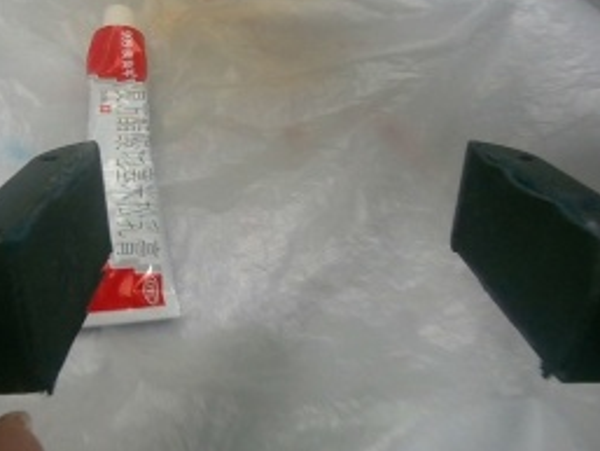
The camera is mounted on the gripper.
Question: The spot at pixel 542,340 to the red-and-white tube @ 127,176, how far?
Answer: 12.5 centimetres

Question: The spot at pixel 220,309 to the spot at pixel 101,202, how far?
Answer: 6.3 centimetres

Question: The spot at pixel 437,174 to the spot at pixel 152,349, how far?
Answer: 13.2 centimetres

